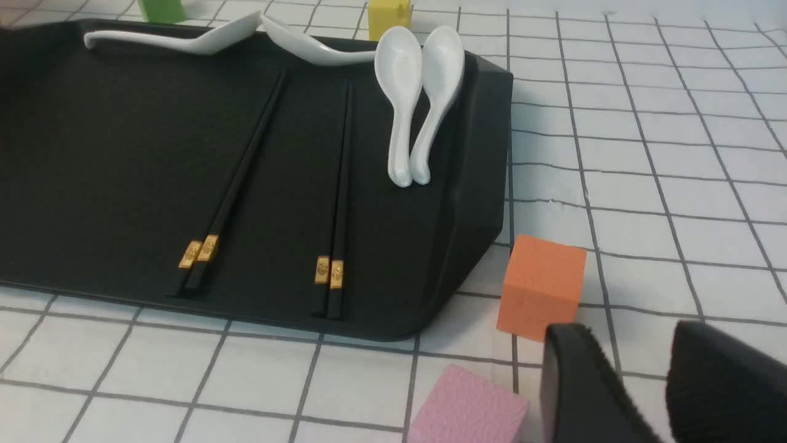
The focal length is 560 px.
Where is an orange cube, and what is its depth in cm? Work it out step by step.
Position in the image: (542, 285)
Opposite edges: (530, 338), (553, 242)
Apparent size = √((553 - 530)² + (338 - 242)²) = 99 px
Real size ≈ 4.7 cm
Distance from the camera = focal length × real size / apparent size = 560 × 4.7 / 99 = 26.6 cm
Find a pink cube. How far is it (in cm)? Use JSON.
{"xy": [471, 413], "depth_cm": 20.9}
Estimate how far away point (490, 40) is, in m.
0.512
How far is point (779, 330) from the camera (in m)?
0.276
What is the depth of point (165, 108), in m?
0.420
